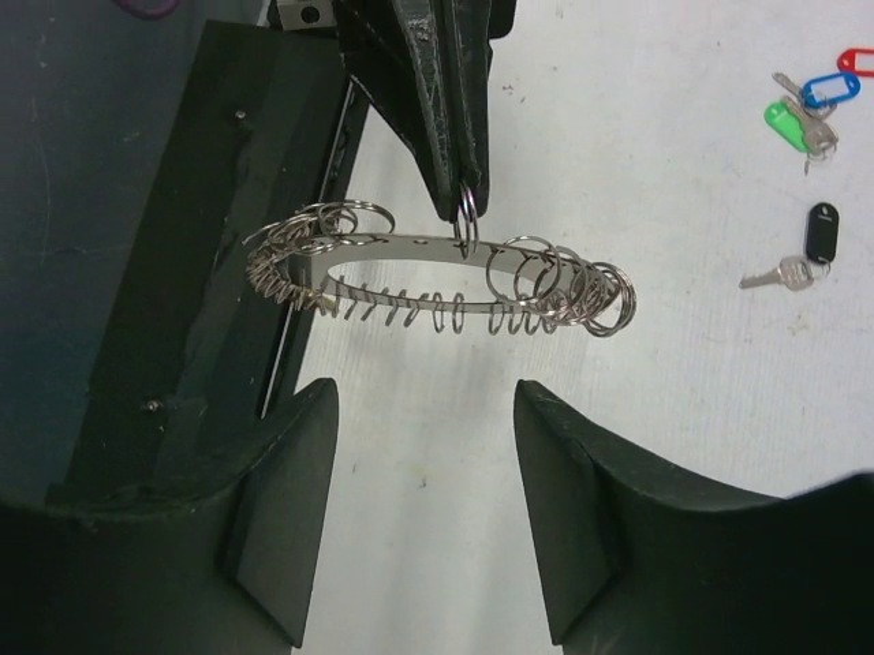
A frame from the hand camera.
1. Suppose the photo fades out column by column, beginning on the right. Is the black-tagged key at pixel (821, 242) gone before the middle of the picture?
yes
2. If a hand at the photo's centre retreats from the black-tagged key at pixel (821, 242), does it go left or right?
left
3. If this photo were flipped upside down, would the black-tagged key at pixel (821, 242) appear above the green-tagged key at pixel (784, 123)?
yes
